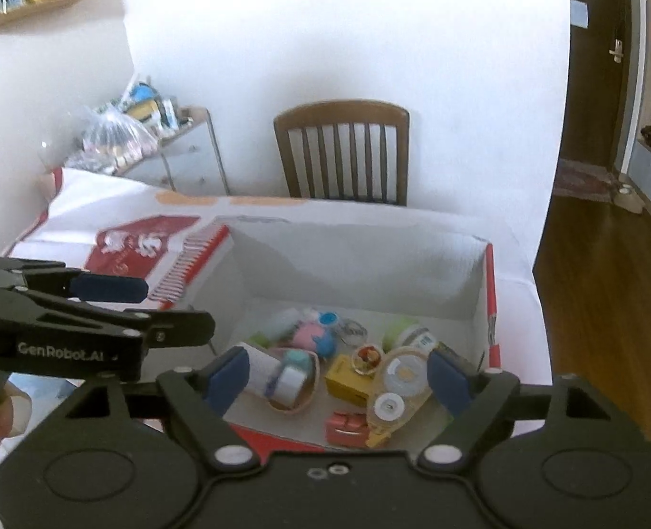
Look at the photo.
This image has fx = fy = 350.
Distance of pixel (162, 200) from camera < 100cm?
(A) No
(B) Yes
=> B
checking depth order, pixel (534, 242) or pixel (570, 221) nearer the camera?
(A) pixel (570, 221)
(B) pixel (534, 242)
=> B
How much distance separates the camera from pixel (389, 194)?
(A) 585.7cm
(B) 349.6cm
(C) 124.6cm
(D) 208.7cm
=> C
